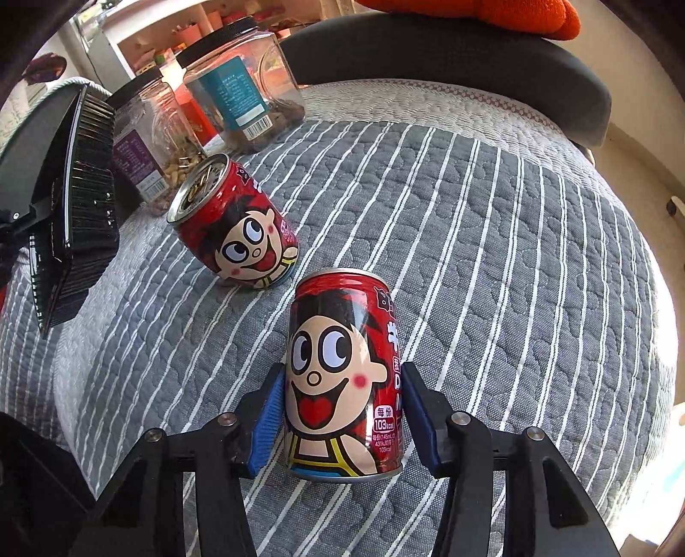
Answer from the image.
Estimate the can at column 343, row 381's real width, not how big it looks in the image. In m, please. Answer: roughly 0.046 m
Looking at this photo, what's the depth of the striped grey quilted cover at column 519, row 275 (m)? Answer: roughly 0.141 m
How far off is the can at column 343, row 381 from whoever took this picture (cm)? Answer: roughly 9.3 cm
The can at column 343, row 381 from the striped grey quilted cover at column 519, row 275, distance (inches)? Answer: roughly 5.1 in
